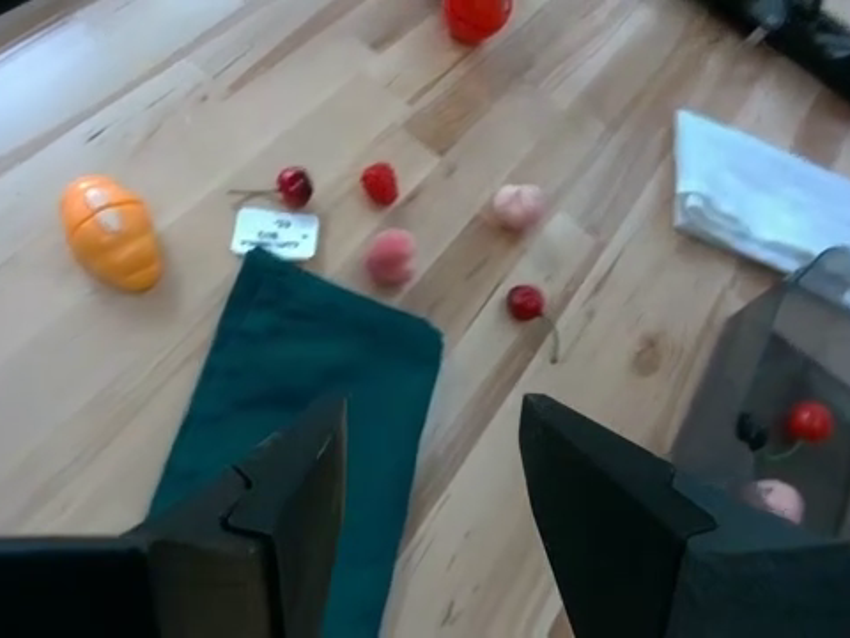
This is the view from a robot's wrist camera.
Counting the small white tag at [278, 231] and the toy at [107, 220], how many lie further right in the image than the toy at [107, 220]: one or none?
one
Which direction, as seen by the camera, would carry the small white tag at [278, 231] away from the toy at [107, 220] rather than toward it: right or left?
right
